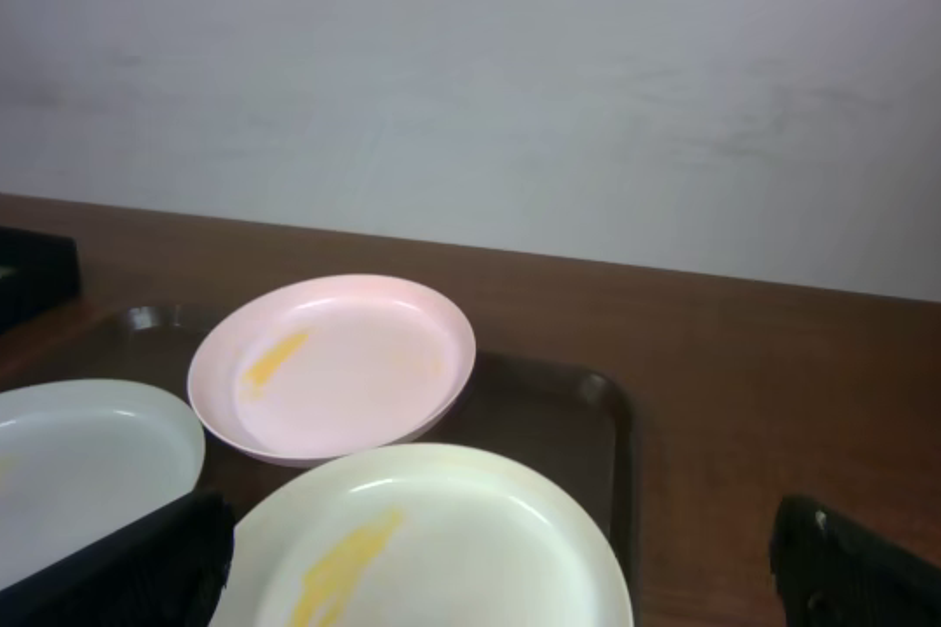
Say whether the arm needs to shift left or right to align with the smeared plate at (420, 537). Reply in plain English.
Left, judging by the image.
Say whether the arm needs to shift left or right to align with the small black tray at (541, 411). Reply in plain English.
Right, judging by the image.
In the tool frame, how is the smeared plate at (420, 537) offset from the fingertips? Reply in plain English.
Shift 4.1 cm to the left, 15.5 cm down and 14.4 cm forward.
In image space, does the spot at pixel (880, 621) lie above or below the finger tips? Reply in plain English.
In the image, the spot at pixel (880, 621) is below the finger tips.
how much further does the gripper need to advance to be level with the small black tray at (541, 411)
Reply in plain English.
25.5 cm from the fingertips.
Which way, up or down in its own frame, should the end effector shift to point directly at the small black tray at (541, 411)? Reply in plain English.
It's down.
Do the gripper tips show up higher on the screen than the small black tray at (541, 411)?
No.
